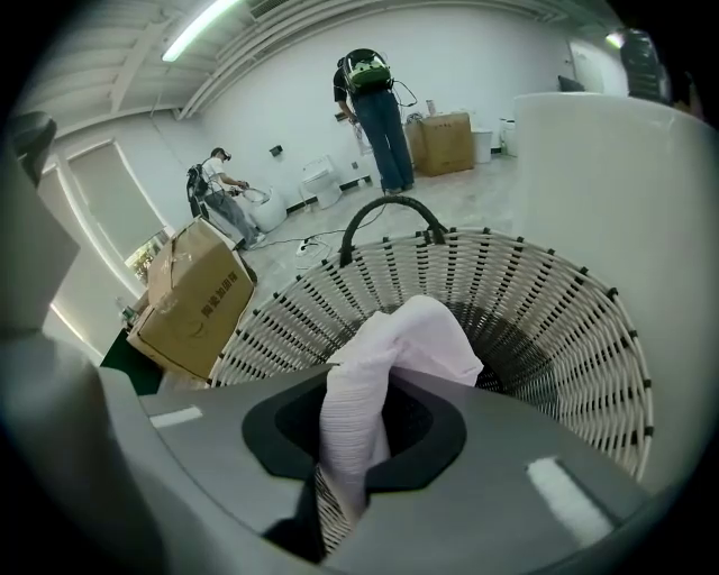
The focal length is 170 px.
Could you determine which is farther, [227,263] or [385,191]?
[385,191]

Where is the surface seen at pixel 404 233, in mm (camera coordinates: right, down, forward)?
(264, -288, 986)

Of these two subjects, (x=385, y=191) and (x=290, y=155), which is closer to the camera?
(x=385, y=191)

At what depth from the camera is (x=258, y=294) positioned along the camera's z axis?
42.77 inches

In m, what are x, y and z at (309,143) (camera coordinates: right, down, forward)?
(-0.758, -2.010, 2.018)

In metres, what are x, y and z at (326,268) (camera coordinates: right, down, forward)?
(-0.051, -0.017, 0.241)

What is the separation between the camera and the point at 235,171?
2.173 meters

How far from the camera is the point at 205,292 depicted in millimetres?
732

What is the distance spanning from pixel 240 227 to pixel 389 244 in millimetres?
2432

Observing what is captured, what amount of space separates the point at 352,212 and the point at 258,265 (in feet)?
3.391

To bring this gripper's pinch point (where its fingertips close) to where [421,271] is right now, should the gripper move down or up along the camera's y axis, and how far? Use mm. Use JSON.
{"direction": "up", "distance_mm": 66}

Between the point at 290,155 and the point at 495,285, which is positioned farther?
the point at 290,155

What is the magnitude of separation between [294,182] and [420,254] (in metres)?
2.925

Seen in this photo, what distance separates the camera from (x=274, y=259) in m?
1.410

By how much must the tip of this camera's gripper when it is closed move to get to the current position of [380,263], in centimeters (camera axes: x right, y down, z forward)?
(3.4, -7.8, 13.3)

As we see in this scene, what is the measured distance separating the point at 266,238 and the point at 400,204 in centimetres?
178.8

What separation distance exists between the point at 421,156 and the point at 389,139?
0.618m

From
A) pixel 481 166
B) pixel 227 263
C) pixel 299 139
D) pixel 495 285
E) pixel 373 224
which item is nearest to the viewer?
pixel 495 285

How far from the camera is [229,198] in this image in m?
1.642

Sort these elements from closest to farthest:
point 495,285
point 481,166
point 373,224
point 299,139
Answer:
point 495,285 < point 373,224 < point 481,166 < point 299,139

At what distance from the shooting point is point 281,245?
1633 mm

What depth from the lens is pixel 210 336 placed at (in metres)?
0.717

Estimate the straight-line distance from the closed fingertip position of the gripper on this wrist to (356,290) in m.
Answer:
0.166

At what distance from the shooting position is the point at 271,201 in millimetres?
2209

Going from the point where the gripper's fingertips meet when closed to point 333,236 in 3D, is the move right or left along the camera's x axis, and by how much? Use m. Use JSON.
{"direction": "left", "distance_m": 0.216}

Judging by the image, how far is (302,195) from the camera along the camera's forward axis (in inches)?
100.24

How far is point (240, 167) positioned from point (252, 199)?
2.352 feet
